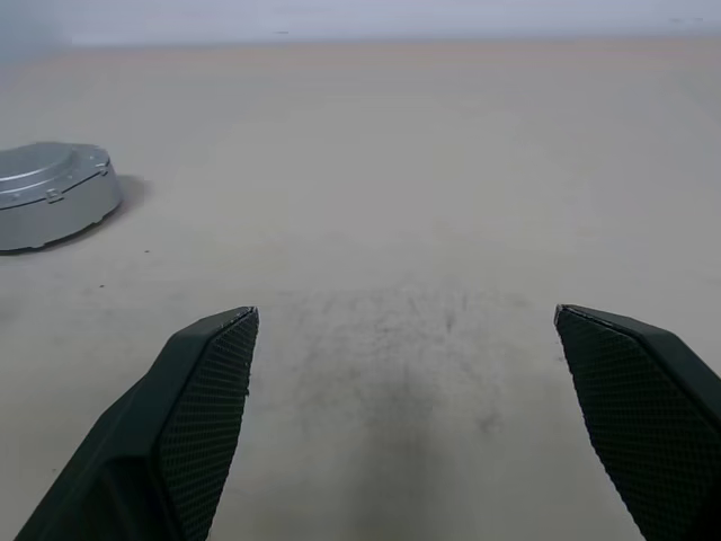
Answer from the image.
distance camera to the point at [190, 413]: 6.7 cm
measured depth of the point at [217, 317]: 9.1 cm
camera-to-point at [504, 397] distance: 15.5 cm
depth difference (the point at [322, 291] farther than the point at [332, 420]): 5.3 cm
